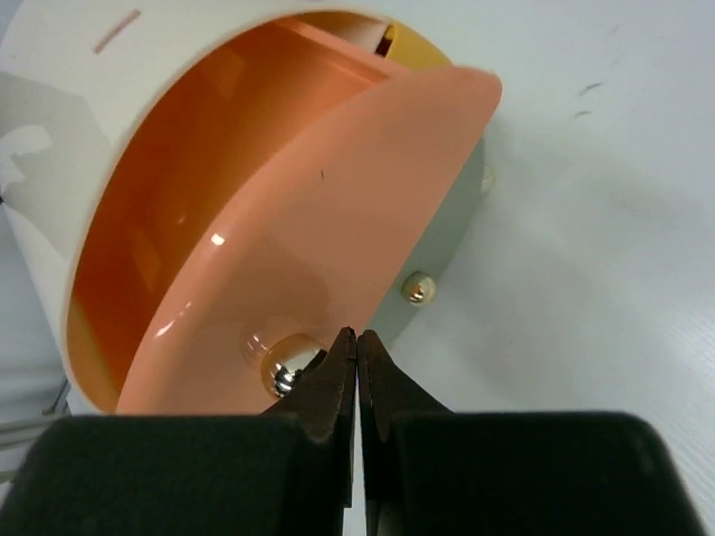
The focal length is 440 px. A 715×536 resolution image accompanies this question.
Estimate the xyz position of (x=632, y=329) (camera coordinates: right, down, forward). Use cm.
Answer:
(16.1, 3.4, 26.3)

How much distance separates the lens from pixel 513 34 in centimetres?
31.9

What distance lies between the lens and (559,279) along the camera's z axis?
0.289 m

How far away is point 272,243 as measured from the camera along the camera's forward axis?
0.365 feet

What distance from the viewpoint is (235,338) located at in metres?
0.122

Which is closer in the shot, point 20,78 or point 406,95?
point 406,95

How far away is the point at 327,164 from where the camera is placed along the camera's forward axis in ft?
0.360

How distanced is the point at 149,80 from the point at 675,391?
0.299 meters

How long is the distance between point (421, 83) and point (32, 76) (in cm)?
17.6

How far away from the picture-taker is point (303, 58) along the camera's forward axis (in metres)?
0.164

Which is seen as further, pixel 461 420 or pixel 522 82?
pixel 522 82

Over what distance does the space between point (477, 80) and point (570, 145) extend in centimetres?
19.2

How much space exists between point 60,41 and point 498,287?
28.0cm

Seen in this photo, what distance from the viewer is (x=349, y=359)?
11.3 cm

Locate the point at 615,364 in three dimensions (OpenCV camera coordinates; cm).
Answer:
(15.3, 5.6, 26.8)

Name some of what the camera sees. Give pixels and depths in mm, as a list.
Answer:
- drawer knob (282,377): 134 mm

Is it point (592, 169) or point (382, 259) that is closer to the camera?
point (382, 259)

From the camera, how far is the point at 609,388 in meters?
0.269
